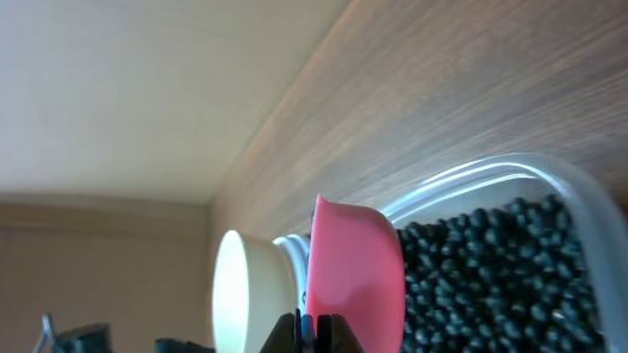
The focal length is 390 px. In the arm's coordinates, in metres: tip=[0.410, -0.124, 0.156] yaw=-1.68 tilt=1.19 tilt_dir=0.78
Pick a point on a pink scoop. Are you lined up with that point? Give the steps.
Pink scoop: at (356, 285)
Where the gripper would land if lowered straight down: (607, 307)
Error right in the image ≈ -0.014 m
Error up in the image ≈ 0.011 m
Image right, in the arm's axes = (cos(yaw), sin(yaw)) = (cos(-1.68), sin(-1.68)) = (-0.109, -0.994)
Image up, in the arm's axes = (-sin(yaw), cos(yaw)) = (0.994, -0.109)
Move = error right × image right + error up × image up = -0.014 × (-0.109, -0.994) + 0.011 × (0.994, -0.109) = (0.012, 0.013) m
Target = tip + move = (0.410, -0.124) + (0.012, 0.013) = (0.422, -0.111) m
Length of the move = √(0.012² + 0.013²) = 0.018 m
Lined up (within 0.02 m)? 0.018 < 0.02, so yes
